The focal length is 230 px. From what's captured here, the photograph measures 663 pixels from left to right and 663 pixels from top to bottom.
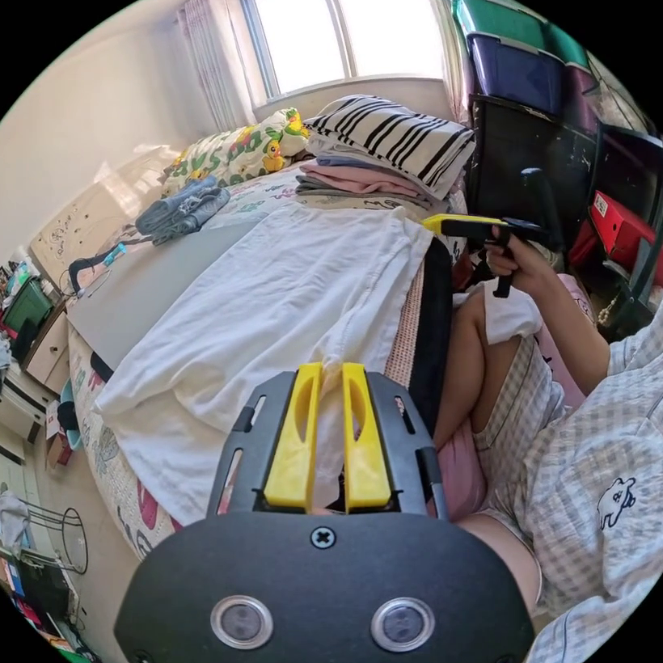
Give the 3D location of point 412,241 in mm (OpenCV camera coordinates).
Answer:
(159, -180, 416)

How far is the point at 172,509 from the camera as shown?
0.150 meters

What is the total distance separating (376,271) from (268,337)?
7.30 inches

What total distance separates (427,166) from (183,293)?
682 mm

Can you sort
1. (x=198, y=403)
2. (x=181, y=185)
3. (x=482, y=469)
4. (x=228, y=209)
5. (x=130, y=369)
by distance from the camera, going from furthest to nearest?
(x=181, y=185), (x=228, y=209), (x=482, y=469), (x=130, y=369), (x=198, y=403)

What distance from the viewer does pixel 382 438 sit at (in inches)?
2.98

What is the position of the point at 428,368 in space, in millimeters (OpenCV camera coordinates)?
(134, 48, 293)

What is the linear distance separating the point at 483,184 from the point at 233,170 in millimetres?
1636

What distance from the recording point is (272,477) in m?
0.061

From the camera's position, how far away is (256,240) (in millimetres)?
497

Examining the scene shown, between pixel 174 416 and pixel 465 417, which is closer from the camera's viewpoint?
pixel 174 416

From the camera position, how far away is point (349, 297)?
297mm

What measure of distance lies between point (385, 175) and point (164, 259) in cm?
77.8

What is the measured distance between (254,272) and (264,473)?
0.389 metres

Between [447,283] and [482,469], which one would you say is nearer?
[447,283]

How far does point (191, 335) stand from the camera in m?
0.319

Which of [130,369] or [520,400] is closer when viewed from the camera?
[130,369]

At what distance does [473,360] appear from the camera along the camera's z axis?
528mm

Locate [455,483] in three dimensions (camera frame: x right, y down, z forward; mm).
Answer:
(331, 388, 453)

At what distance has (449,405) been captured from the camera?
548mm

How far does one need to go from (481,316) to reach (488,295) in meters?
0.060

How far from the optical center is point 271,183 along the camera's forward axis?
1.033m

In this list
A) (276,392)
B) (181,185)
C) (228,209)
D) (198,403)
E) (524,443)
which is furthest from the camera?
(181,185)
